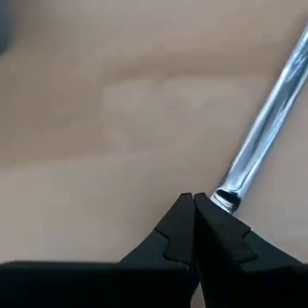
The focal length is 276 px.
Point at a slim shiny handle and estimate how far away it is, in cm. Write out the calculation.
Pixel: (281, 108)
Edges: (269, 96), (290, 107)
Span in pixels = sqrt((290 - 269)^2 + (107 - 96)^2) = 24 px
Actual span: about 1.1 cm
Depth = focal length * actual span / span in pixels = 276 * 1.1 / 24 = 12.7 cm
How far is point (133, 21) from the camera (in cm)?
14.0
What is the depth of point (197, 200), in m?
0.10
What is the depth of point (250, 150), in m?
0.12
